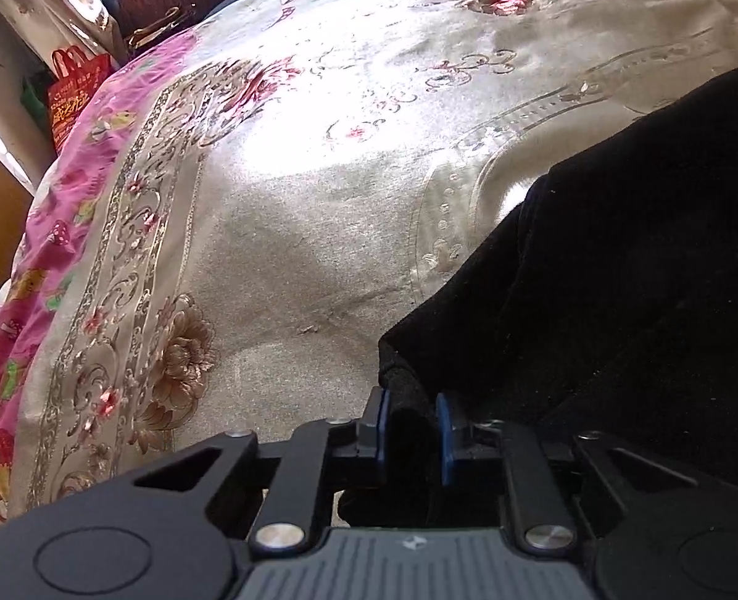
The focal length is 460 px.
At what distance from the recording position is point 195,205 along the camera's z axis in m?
0.328

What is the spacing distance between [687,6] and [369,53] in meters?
0.321

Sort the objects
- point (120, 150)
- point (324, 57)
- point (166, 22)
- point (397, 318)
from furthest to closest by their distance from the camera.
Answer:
point (166, 22) > point (120, 150) > point (324, 57) > point (397, 318)

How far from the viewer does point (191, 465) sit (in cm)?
8.4

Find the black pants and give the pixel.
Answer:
[687,296]

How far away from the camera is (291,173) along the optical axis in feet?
0.971

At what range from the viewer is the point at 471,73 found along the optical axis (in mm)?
322

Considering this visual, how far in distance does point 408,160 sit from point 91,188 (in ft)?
1.597

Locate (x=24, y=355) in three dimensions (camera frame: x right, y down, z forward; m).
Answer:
(-0.352, 0.055, 0.371)

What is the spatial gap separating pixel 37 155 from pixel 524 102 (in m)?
2.110

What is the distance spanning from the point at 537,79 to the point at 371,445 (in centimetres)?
29.7

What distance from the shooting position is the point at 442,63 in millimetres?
345

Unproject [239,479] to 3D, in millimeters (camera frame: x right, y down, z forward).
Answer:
(-26, 34, 82)

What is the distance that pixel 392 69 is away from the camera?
0.361 m

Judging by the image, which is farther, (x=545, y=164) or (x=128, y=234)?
(x=128, y=234)

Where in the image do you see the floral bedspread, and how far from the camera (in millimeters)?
[298,210], 272 millimeters

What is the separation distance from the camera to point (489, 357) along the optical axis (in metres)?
0.154

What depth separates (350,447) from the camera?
10.6cm

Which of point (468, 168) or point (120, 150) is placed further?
point (120, 150)
